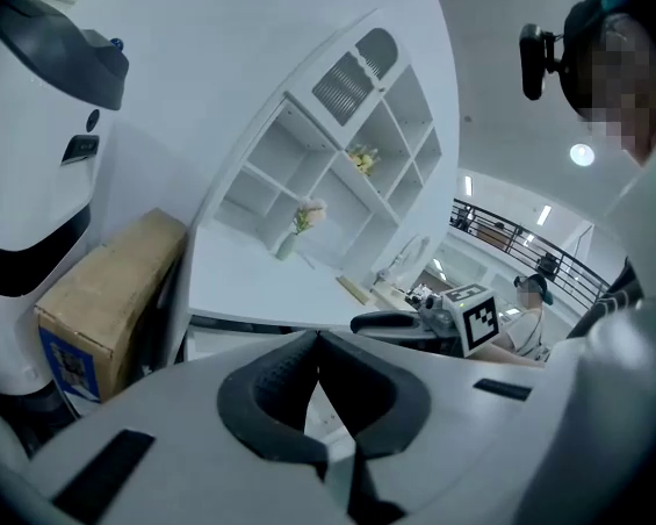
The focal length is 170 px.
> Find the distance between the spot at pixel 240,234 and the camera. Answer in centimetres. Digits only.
69.0
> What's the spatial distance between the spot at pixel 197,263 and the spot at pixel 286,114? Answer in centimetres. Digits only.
60.5
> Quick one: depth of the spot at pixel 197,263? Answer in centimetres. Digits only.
35.5
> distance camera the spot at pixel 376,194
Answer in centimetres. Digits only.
88.5
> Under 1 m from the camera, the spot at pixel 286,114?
yep
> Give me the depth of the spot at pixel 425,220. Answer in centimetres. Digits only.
185.3
